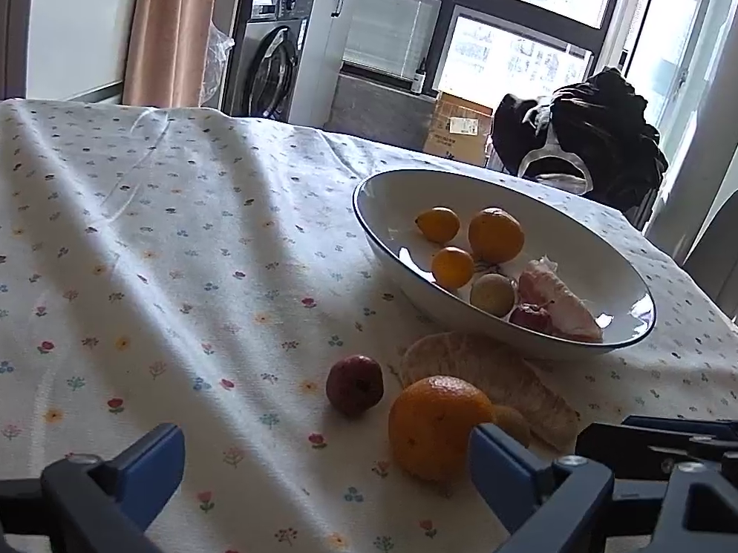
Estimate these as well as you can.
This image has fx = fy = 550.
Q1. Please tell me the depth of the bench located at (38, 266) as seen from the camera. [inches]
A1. Roughly 11 in.

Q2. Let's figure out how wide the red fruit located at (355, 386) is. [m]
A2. About 0.03 m, judging by the image.

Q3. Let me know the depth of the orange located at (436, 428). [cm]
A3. About 20 cm from the camera.

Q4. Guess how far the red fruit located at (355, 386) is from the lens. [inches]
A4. It's roughly 9 in from the lens.

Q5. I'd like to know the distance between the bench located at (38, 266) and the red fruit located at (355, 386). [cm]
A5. Approximately 18 cm.

